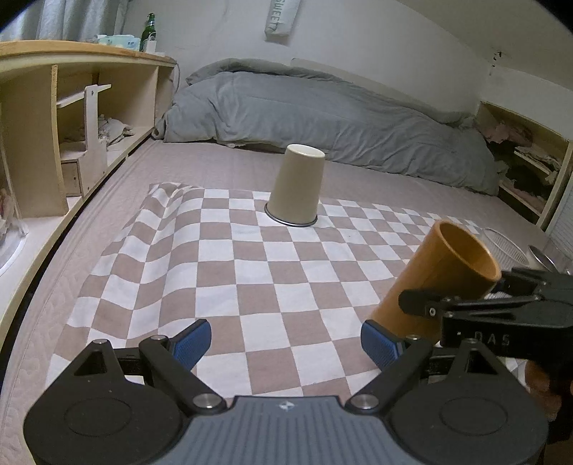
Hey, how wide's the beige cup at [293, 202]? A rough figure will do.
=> around 66 millimetres
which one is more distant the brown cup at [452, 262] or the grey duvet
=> the grey duvet
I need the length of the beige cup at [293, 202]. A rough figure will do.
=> around 119 millimetres
